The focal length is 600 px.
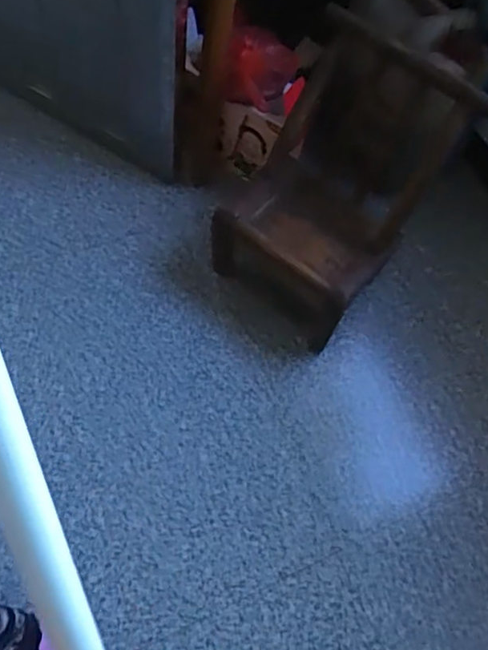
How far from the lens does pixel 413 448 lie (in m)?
1.262

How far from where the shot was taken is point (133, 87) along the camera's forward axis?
56.69 inches

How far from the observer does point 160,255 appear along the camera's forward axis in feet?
4.585

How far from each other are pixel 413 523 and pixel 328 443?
0.220 m

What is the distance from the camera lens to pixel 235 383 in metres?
1.272

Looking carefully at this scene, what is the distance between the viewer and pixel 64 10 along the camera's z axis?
1277mm

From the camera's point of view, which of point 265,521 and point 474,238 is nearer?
point 265,521

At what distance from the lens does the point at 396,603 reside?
3.662 feet

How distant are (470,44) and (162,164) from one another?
0.795 metres

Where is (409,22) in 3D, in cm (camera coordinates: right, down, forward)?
(36.6, -67.2, 133.5)

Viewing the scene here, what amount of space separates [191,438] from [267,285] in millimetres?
359

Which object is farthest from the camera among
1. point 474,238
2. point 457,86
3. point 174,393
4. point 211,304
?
point 474,238

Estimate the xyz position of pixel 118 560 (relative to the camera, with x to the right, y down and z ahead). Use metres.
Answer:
(-0.221, 0.416, 1.073)

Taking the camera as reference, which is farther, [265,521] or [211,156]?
[211,156]

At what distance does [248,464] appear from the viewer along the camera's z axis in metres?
1.195

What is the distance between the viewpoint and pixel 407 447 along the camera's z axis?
1261mm

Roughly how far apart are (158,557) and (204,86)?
98.6cm

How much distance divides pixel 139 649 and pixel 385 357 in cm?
76.5

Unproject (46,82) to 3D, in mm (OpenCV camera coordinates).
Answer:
(-477, -588, 1449)

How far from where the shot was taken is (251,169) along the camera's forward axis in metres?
1.464

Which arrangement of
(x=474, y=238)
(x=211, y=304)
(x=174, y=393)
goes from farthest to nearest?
(x=474, y=238), (x=211, y=304), (x=174, y=393)

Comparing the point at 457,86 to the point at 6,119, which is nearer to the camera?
the point at 457,86

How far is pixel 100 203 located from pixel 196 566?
0.827 m
